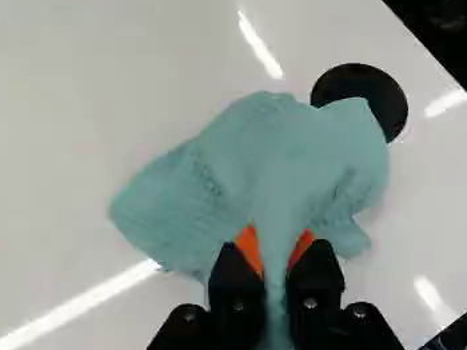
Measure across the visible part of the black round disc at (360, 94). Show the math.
Physical size ≈ 8.6 cm
Edges: (321, 76), (406, 116)
Size in pixels = √((406 - 321)² + (116 - 76)²) = 94 px
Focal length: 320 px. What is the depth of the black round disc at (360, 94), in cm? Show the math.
Depth = focal length × physical size / size in pixels = 320 × 8.6 / 94 = 29.3 cm
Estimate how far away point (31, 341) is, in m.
0.223
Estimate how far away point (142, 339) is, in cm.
22.6
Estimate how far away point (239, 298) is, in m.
0.125
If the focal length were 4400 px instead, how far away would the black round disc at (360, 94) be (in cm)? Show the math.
Depth = focal length × physical size / size in pixels = 4400 × 8.6 / 94 = 402.6 cm
